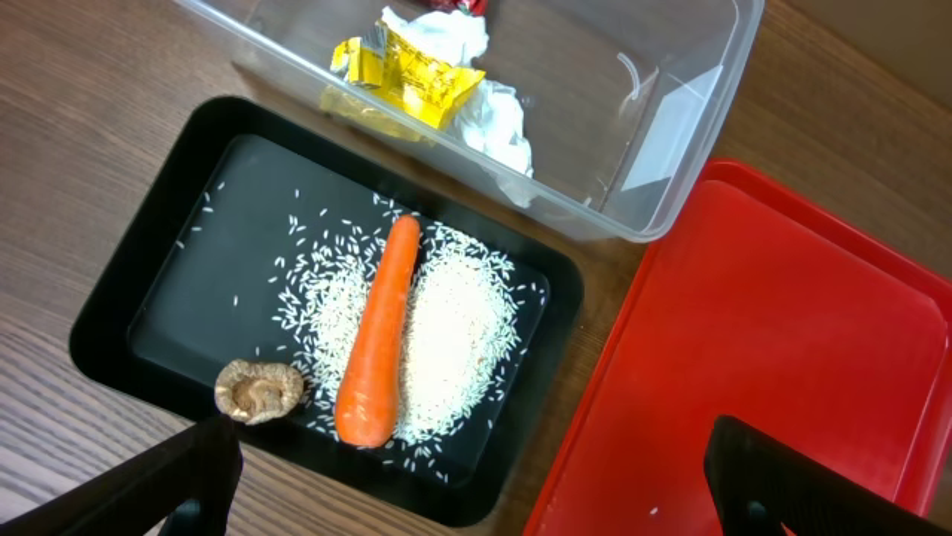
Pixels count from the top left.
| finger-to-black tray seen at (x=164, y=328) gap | 0.30 m |
